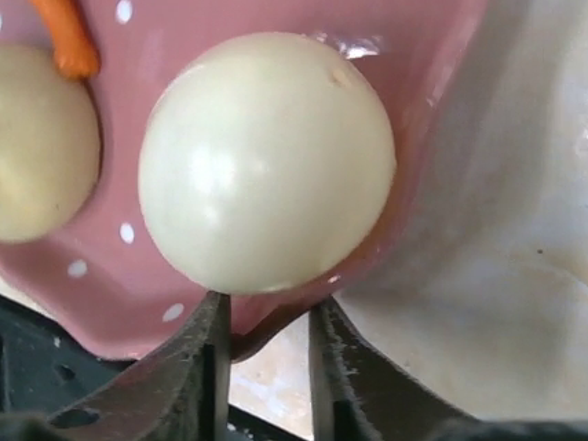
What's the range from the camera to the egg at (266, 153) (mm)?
Approximately 99 mm.

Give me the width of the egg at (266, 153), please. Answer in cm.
4.9 cm

